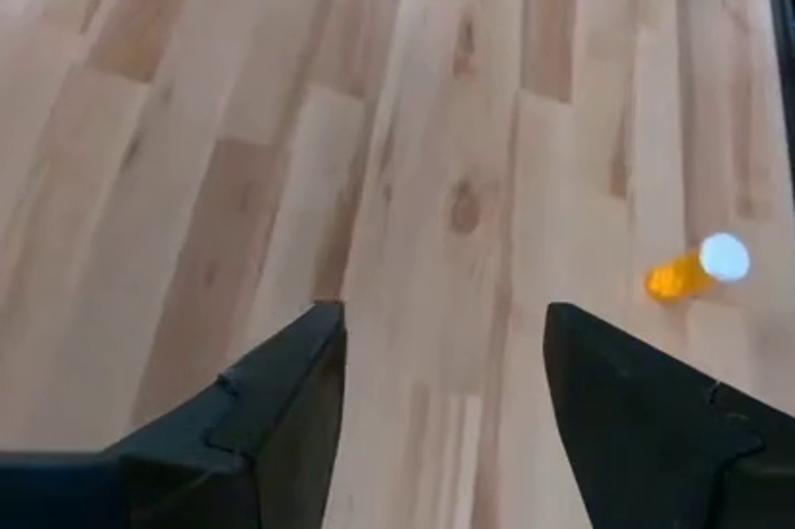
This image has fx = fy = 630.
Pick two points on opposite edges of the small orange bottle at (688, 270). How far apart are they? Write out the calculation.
True size ≈ 6.5 cm
Edge pixels: (645, 285), (745, 251)
Size in pixels = sqrt((745 - 645)^2 + (285 - 251)^2) = 106 px
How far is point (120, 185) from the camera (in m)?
0.334
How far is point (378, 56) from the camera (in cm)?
40.8
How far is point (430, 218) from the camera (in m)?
0.376
